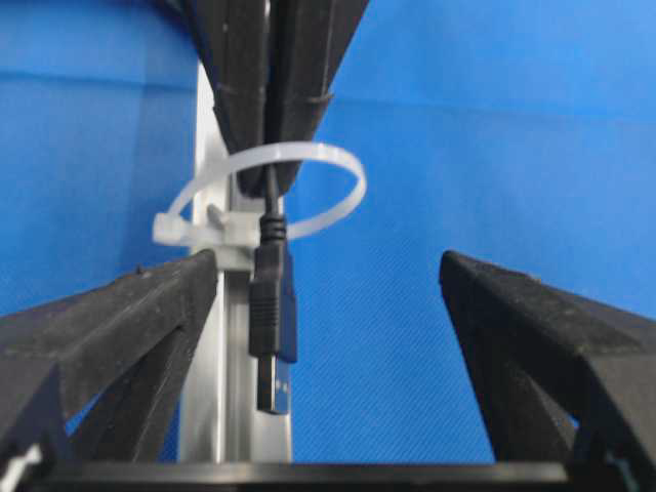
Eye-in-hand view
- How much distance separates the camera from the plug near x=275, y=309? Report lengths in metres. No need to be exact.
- 0.14 m
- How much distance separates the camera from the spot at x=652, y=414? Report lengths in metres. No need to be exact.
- 0.07 m
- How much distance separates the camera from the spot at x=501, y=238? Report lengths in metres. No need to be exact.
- 0.26 m
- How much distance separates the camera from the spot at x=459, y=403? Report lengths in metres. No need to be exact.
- 0.21 m
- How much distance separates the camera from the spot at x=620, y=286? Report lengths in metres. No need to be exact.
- 0.25 m
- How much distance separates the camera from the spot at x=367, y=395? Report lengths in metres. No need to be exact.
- 0.21 m
